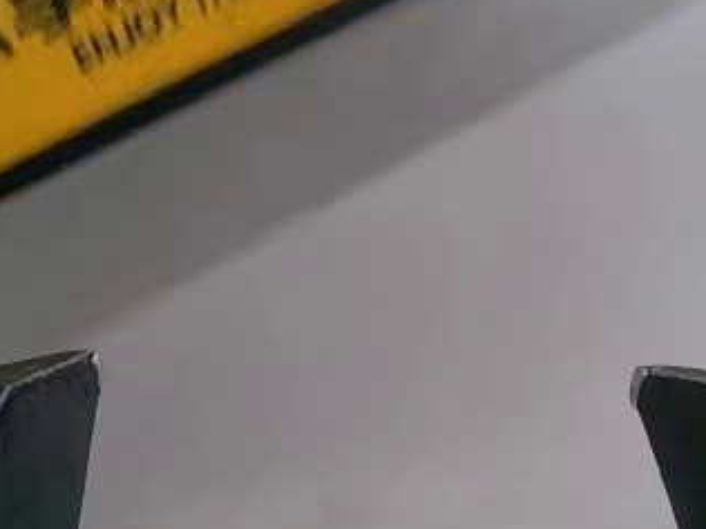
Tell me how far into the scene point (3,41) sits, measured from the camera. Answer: 13.3 centimetres.
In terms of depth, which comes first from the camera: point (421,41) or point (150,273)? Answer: The nearer one is point (150,273).
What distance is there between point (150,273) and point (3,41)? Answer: About 4.8 centimetres apart.
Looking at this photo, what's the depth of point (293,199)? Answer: Around 17.0 centimetres.
